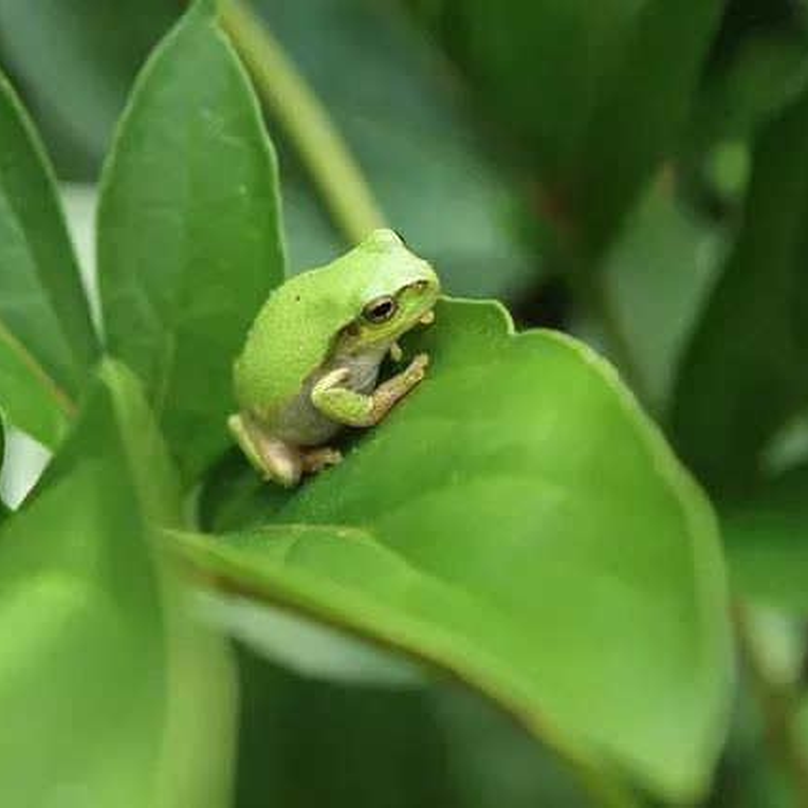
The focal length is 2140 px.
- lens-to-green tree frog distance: 26.6 cm
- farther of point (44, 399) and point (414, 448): Point (44, 399)
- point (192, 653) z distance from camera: 18.0 cm
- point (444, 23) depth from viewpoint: 32.4 cm
